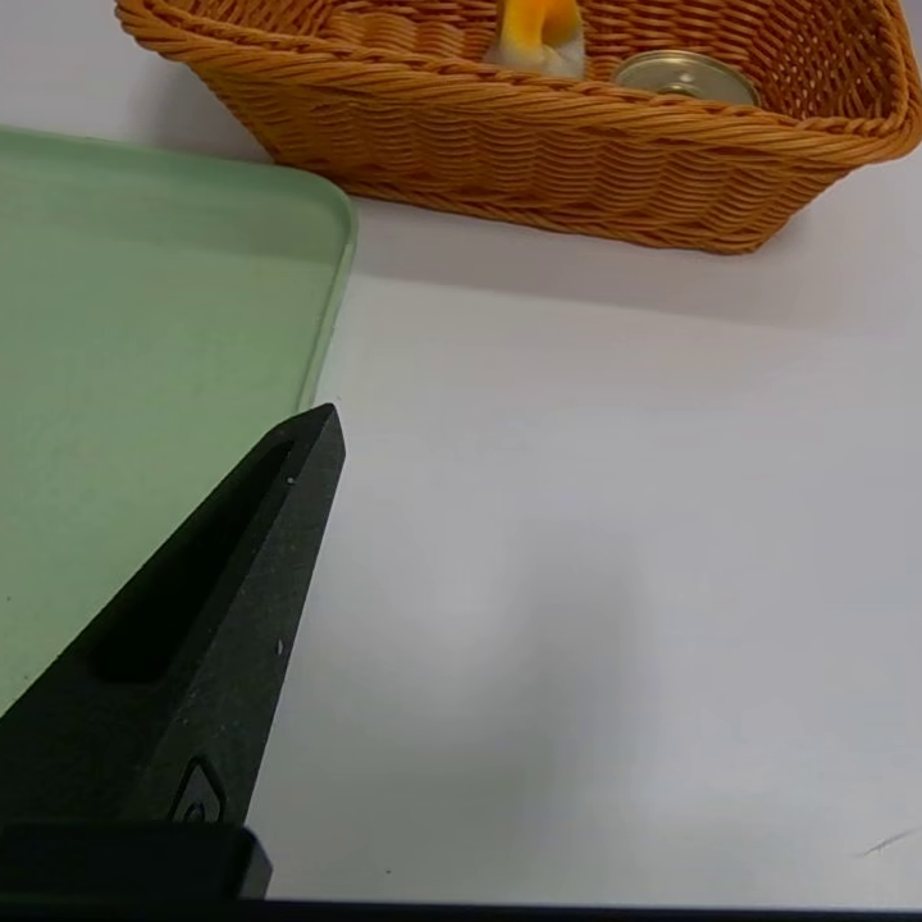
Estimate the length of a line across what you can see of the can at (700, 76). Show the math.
Physical span ≈ 6.0 cm
Edges: (620, 64), (751, 84)
Span in pixels = √((751 - 620)² + (84 - 64)²) = 133 px
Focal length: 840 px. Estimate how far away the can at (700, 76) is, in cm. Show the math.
Distance = focal length · physical span / span in pixels = 840 · 6.0 / 133 = 37.9 cm
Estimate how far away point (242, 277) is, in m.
0.331
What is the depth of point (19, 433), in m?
0.279
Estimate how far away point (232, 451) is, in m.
0.288
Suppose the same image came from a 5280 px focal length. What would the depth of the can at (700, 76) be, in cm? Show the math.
Distance = focal length · physical span / span in pixels = 5280 · 6.0 / 133 = 238.2 cm
